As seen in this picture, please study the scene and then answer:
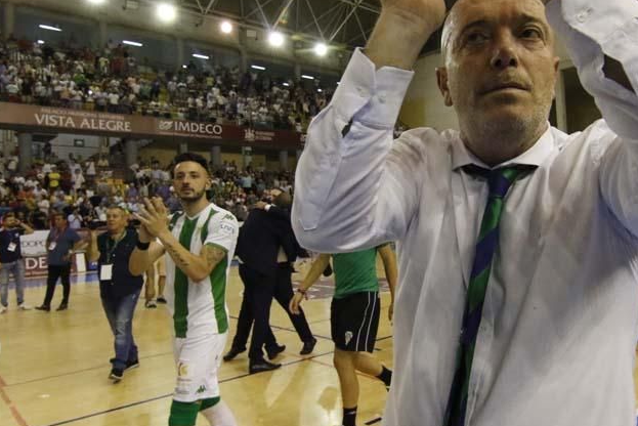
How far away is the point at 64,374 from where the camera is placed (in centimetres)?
679

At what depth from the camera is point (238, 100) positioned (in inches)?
1019

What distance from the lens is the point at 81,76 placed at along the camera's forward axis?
22579 millimetres

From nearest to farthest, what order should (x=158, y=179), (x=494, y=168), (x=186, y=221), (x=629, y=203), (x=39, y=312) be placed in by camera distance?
(x=629, y=203)
(x=494, y=168)
(x=186, y=221)
(x=39, y=312)
(x=158, y=179)

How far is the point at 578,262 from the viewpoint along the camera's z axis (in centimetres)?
101

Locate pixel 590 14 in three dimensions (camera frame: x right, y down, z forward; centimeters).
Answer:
(44, -32, 77)

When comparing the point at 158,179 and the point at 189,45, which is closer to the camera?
the point at 158,179

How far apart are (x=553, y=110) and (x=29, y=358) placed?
2372 centimetres

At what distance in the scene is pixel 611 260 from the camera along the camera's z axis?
100 centimetres

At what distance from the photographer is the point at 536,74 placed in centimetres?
103

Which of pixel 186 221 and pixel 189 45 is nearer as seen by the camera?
pixel 186 221

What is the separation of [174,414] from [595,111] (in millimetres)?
25963

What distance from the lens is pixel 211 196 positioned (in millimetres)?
22504

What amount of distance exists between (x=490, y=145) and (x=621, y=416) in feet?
2.10

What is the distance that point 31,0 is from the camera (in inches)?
897

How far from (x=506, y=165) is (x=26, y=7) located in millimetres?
26537

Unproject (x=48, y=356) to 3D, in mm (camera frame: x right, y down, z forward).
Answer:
(-3567, 1910, 7653)

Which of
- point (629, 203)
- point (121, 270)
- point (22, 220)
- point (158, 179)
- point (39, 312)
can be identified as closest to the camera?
point (629, 203)

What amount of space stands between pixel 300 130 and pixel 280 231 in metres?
20.5

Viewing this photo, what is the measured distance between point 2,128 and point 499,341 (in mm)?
22450

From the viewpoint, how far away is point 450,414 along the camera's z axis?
109 centimetres

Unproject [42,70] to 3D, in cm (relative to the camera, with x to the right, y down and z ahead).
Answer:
(-1071, -569, 2177)

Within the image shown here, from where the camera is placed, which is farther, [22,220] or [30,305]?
[22,220]
